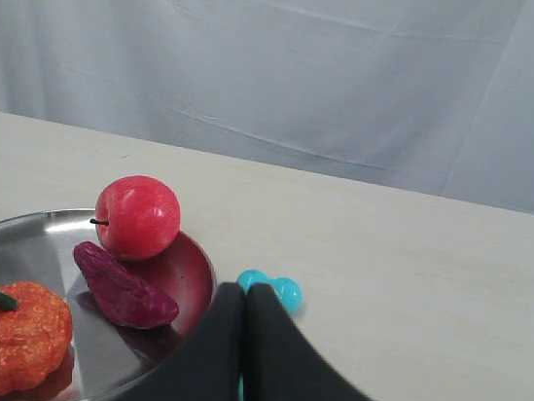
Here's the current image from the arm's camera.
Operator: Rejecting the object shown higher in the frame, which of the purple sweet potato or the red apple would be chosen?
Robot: The purple sweet potato
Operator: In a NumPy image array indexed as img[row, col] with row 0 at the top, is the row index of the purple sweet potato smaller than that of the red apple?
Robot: No
